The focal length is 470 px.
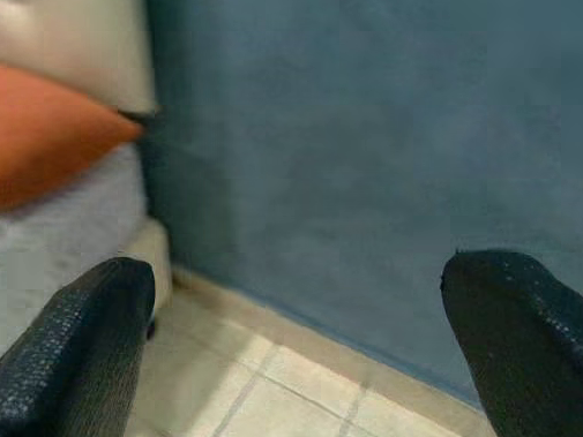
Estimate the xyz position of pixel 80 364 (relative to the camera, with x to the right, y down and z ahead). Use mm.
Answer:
(-29, 20, 62)

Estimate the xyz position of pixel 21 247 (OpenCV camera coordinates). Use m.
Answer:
(-0.318, 0.034, 0.529)

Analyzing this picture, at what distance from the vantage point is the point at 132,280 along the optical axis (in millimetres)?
86

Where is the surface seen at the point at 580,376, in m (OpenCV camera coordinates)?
(0.038, 0.021, 0.062)

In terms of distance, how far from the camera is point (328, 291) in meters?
0.773

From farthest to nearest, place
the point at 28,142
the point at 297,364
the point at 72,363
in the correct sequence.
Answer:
the point at 297,364 → the point at 28,142 → the point at 72,363

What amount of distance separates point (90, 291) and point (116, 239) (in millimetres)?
667

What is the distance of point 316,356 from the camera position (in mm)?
874

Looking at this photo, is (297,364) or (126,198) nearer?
(126,198)

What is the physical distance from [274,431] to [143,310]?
808 millimetres

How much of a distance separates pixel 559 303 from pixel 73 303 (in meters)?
0.075

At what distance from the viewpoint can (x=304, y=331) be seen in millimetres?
850

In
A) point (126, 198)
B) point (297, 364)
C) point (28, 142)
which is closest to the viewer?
point (28, 142)

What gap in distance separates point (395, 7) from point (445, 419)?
667 mm

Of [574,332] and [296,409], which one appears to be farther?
[296,409]

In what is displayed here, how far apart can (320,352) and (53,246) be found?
50.6 centimetres

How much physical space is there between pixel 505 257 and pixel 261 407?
0.838 m

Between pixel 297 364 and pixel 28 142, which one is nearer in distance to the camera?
pixel 28 142

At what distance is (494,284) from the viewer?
0.081 m

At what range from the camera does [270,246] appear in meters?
0.780

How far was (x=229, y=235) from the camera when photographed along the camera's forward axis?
817 millimetres

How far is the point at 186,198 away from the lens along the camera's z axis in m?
0.819

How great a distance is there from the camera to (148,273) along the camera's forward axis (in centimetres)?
9.9
